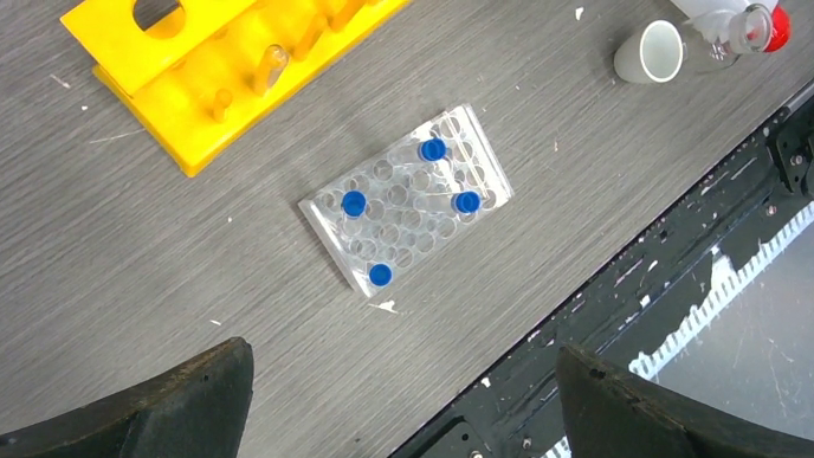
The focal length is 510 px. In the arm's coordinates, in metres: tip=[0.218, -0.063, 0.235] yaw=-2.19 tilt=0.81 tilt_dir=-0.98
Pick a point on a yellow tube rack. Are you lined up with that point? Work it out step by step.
Yellow tube rack: pixel (204, 71)
Where the gripper would land if it went straight down: (297, 274)
Offset right in the image ≈ -0.054 m
Offset up in the image ≈ 0.125 m
Image right, in the arm's axes = (cos(yaw), sin(yaw)) = (cos(-2.19), sin(-2.19)) = (-0.580, -0.814)
Image up, in the arm's axes = (-sin(yaw), cos(yaw)) = (0.814, -0.580)
Move = offset right × image right + offset up × image up = -0.054 × (-0.580, -0.814) + 0.125 × (0.814, -0.580) = (0.133, -0.029) m
Target = tip + move = (0.218, -0.063) + (0.133, -0.029) = (0.351, -0.092) m
Length of the move = √(0.133² + (-0.029)²) = 0.136 m
Lined up (within 0.02 m)? 0.136 ≥ 0.02, so no
